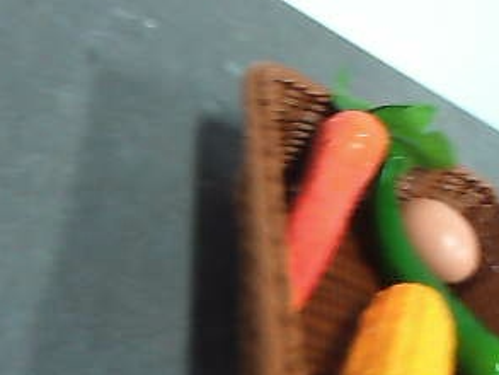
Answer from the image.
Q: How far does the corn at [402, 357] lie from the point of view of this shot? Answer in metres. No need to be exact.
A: 0.31 metres
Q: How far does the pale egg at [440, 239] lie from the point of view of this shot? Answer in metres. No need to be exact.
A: 0.45 metres
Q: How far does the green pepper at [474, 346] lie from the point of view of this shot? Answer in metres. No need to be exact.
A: 0.39 metres
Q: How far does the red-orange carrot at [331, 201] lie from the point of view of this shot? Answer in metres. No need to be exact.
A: 0.38 metres
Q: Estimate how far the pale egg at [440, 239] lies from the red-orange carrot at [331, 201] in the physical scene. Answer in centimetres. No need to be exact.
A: 9 centimetres
